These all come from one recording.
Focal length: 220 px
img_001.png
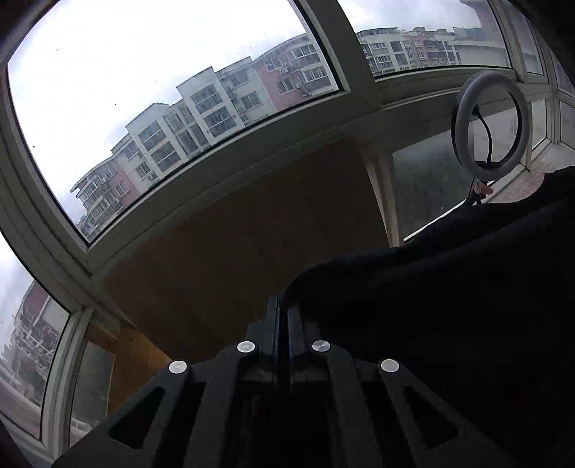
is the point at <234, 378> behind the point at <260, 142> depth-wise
nope
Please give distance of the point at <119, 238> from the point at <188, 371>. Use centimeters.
32.6
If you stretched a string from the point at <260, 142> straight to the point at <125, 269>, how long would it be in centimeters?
29.6
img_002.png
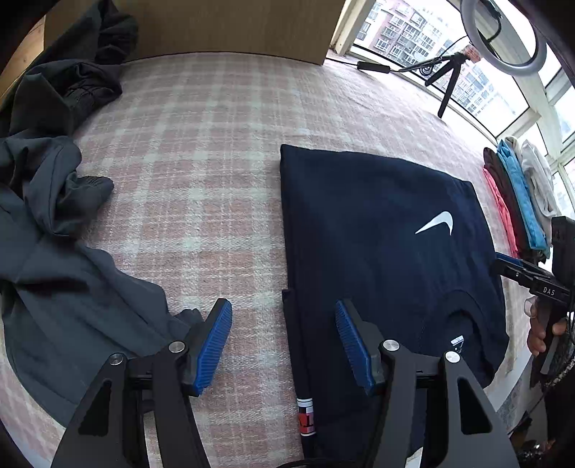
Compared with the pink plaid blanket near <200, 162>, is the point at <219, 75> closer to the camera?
nope
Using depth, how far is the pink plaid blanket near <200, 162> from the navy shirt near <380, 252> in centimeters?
15.6
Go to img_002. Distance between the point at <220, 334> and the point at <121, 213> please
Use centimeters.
11.6
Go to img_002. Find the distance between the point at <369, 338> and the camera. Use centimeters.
8.1
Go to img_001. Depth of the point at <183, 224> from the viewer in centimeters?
28.7
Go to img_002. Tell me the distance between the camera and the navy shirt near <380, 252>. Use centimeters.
15.5
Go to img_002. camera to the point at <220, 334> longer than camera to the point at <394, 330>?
nope
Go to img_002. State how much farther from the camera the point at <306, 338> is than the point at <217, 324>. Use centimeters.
3.5
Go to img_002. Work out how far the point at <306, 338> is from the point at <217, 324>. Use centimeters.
5.9
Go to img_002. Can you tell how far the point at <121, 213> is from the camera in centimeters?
12.8
